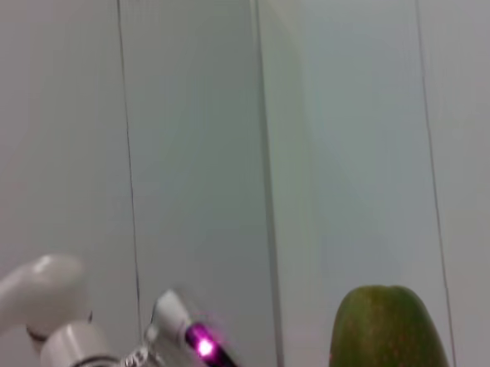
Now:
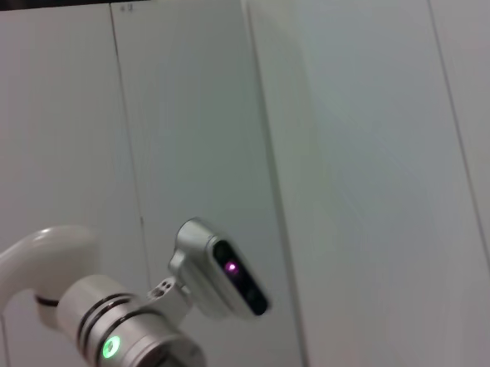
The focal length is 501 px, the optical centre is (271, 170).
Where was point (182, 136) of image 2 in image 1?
[179, 136]
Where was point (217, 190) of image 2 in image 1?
[209, 192]
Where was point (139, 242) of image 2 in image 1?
[129, 237]
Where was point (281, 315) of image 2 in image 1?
[260, 318]
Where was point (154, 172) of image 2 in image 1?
[148, 169]
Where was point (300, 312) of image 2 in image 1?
[278, 319]
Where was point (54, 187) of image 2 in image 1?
[50, 176]
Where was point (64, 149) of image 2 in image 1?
[62, 139]
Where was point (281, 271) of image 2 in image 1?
[265, 277]
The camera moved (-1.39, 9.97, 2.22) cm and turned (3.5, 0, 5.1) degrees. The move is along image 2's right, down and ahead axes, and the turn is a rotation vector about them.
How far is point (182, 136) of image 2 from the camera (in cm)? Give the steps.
In image 1: (179, 136)
Lens distortion: small
Corrected for the turn = (179, 136) rotated by (-3.5, 0, -5.1) degrees = (178, 175)
Shift in y = 175 - 136 = 39 px
Pixels from centre = 175 - 170 = 5 px
Depth = (focal length * move down - pixels from centre * move ahead) / shift = (501 * 9.97 - 5 * 2.22) / 39 = (4994.97 - 11.1) / 39 = 4983.87 / 39 = 127.8 cm
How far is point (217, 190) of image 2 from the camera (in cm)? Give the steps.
In image 1: (209, 192)
Lens distortion: small
Corrected for the turn = (209, 192) rotated by (-3.5, 0, -5.1) degrees = (212, 228)
Shift in y = 228 - 190 = 38 px
Pixels from centre = 228 - 170 = 58 px
Depth = (focal length * move down - pixels from centre * move ahead) / shift = (501 * 9.97 - 58 * 2.22) / 38 = (4994.97 - 128.76) / 38 = 4866.21 / 38 = 128.1 cm
